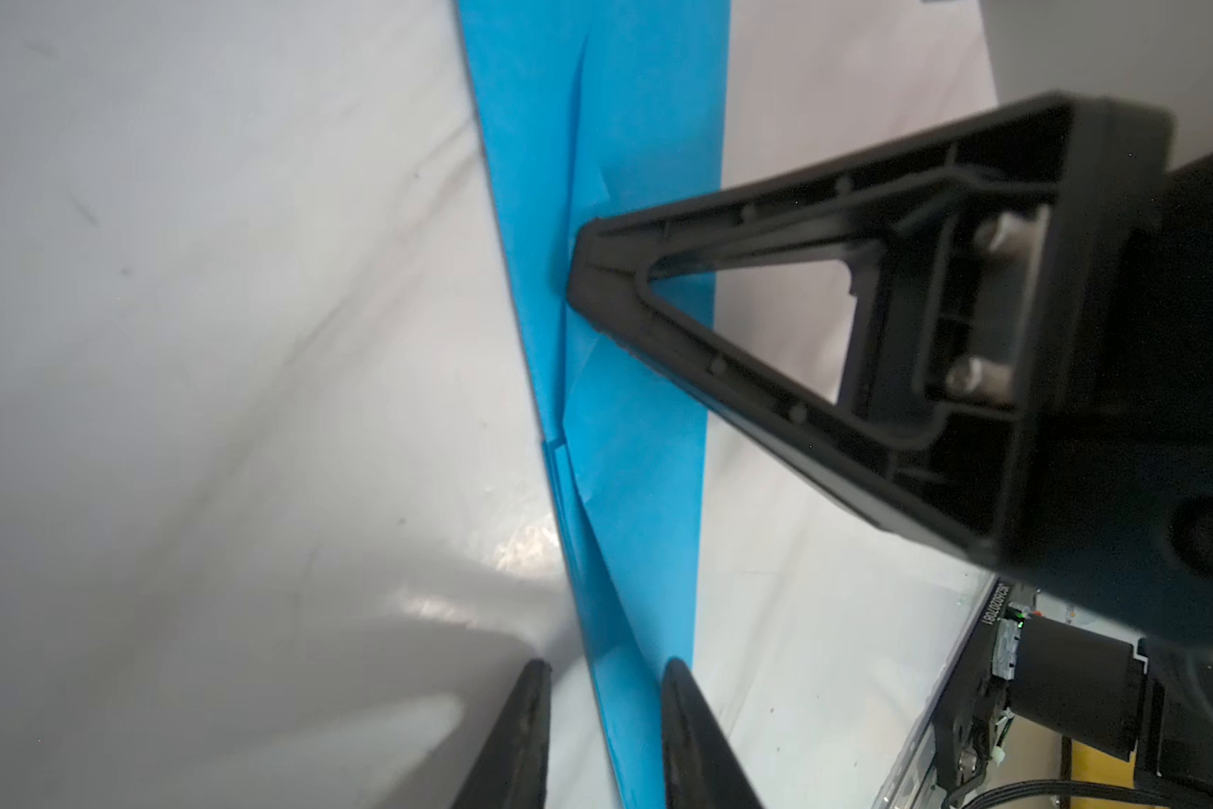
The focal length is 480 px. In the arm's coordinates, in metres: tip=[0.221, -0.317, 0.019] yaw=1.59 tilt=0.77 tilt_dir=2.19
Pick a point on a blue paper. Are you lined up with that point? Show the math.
Blue paper: at (597, 81)
Where the gripper would land if lowered vertically: (568, 667)
Offset right in the picture ~ 0.004 m
Offset up in the picture ~ 0.113 m
Picture right, in the arm's axes = (cos(yaw), sin(yaw)) = (cos(1.59), sin(1.59)) = (-0.019, 1.000)
Picture up, in the arm's axes = (-sin(yaw), cos(yaw)) = (-1.000, -0.019)
Move = offset right * picture right + offset up * picture up = 0.004 * (-0.019, 1.000) + 0.113 * (-1.000, -0.019) = (-0.113, 0.002) m
Goal = tip + move = (0.221, -0.317) + (-0.113, 0.002) = (0.108, -0.315) m
Distance to move = sqrt((-0.113)**2 + 0.002**2) = 0.113 m
Lined up (within 0.02 m)? 0.113 >= 0.02, so no
